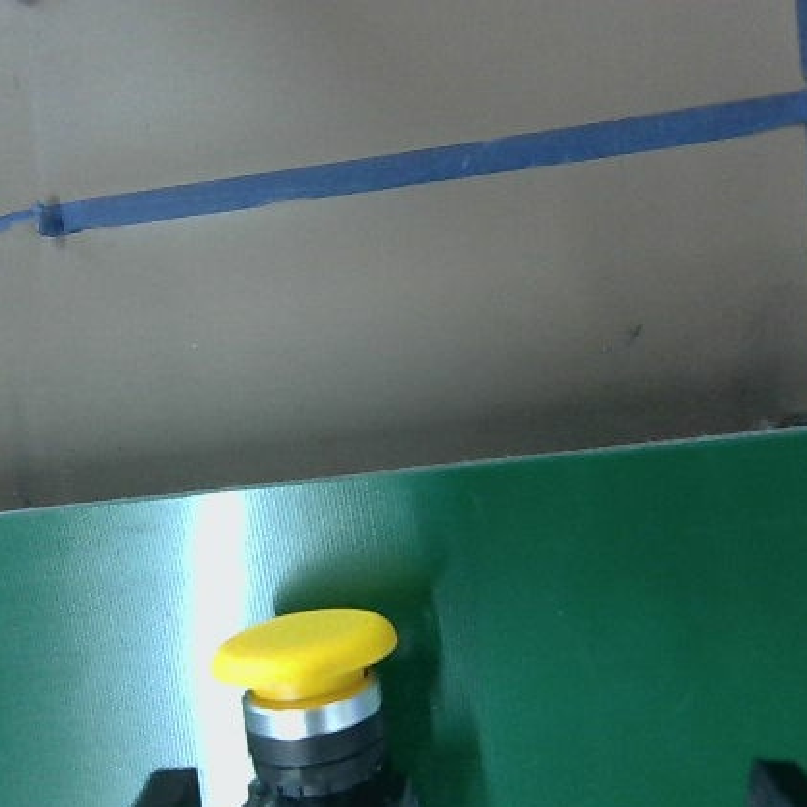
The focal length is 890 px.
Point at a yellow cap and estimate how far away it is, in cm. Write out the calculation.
Pixel: (307, 659)
Edges: (218, 679), (395, 639)
Size in pixels = √((395 - 218)² + (679 - 639)²) = 181 px
Physical size ≈ 3.8 cm
Depth = focal length · physical size / size in pixels = 890 · 3.8 / 181 = 18.7 cm
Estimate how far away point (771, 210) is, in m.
0.25
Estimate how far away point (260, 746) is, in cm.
18.3
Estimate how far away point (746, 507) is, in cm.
18.8
